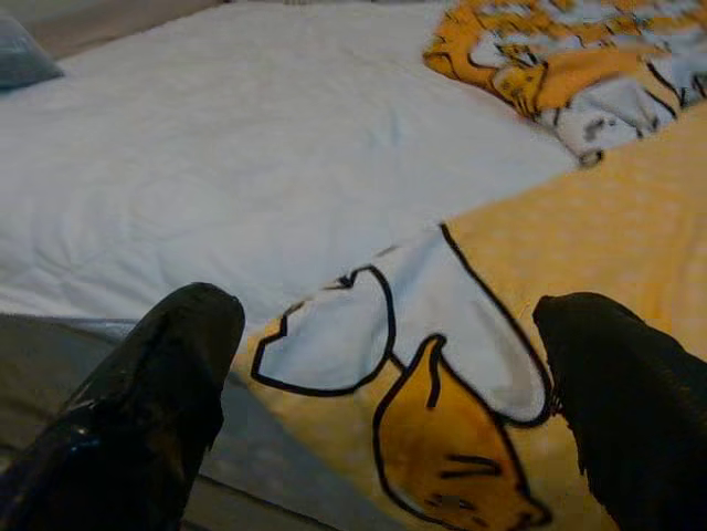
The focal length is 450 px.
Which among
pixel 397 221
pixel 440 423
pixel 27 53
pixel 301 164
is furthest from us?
pixel 27 53

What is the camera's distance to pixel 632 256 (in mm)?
307

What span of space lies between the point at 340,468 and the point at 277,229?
0.215 meters

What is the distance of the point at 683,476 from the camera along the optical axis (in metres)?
0.059

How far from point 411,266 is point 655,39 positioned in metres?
0.716

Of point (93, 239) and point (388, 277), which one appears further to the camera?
point (93, 239)

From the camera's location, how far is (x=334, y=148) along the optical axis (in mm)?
532

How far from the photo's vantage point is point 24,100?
2.528ft

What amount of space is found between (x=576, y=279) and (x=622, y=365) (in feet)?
0.823

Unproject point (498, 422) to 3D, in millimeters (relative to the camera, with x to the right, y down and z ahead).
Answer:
(83, 92, 257)

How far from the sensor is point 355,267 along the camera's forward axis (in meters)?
0.361

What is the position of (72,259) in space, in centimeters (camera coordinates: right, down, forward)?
(-27.2, -0.3, 43.1)

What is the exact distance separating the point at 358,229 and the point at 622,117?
1.012 ft

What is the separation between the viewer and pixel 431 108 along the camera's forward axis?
0.605m

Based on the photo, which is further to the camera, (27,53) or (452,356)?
(27,53)

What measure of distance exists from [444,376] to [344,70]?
0.638 meters

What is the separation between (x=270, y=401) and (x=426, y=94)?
505mm

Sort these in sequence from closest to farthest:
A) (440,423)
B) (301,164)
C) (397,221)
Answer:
1. (440,423)
2. (397,221)
3. (301,164)

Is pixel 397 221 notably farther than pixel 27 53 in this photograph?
No

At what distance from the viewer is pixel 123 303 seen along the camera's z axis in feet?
1.286

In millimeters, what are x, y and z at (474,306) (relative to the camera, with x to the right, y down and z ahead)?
(80, 30, 299)

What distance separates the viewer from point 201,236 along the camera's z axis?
1.383ft

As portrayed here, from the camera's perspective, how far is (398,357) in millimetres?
292
